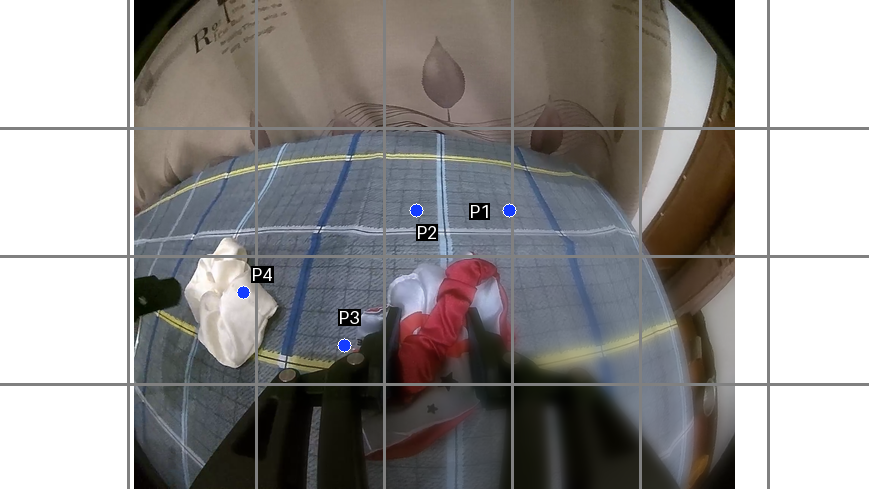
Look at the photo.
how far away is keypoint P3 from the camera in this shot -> Maybe 0.121 m.
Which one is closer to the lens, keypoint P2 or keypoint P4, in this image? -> That would be keypoint P4.
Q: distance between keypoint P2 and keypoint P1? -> Around 0.084 m.
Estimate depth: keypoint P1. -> The camera is 0.199 m from keypoint P1.
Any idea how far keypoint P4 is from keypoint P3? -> 0.076 m
